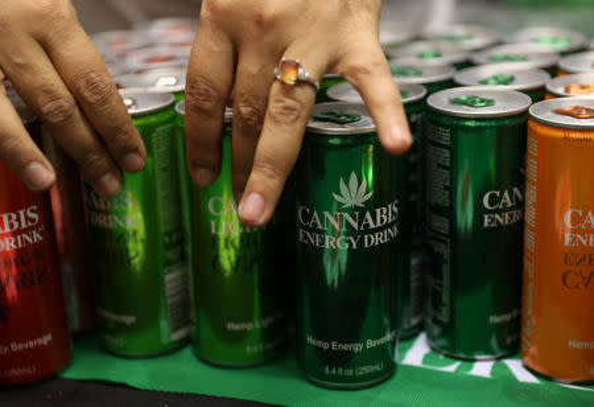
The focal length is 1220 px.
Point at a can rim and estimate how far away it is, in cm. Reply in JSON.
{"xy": [482, 93], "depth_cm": 62.0}
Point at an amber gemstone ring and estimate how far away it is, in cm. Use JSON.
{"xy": [293, 73], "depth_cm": 54.7}
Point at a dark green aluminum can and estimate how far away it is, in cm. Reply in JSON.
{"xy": [347, 250], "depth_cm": 58.4}
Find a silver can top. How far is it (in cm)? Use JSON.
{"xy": [355, 97], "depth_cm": 62.9}
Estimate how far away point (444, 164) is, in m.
0.61
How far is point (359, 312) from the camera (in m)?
0.60
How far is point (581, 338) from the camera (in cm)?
59.4
